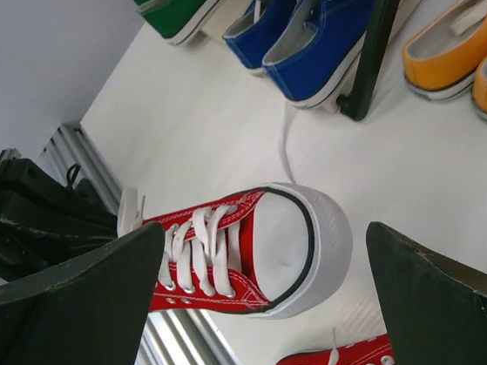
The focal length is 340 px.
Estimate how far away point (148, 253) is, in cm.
12.8
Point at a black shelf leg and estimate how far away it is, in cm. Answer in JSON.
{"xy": [354, 104], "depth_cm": 37.3}
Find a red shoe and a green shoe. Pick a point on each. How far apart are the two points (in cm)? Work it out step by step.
Red shoe: pixel (265, 252), depth ≈ 20.0 cm
Green shoe: pixel (178, 13), depth ≈ 52.0 cm
Offset across the image ≈ 33.1 cm
Depth offset = 52.0 - 20.0 = 32.0 cm
Distance = √(offset across the image² + depth offset²) = √(33.1² + 32.0²) = 46.0 cm
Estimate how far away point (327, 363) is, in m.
0.29
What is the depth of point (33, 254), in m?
0.25
